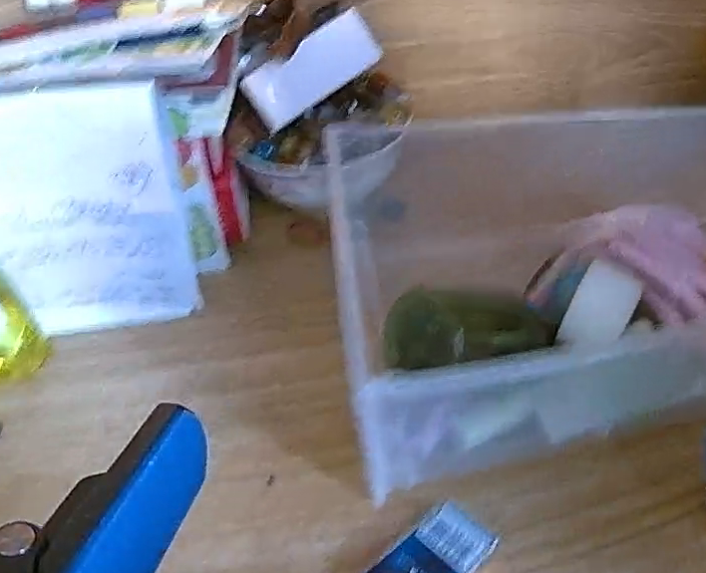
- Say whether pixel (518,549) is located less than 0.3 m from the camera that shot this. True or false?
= True
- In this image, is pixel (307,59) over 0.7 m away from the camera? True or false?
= False
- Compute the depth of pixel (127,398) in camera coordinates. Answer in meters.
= 0.286
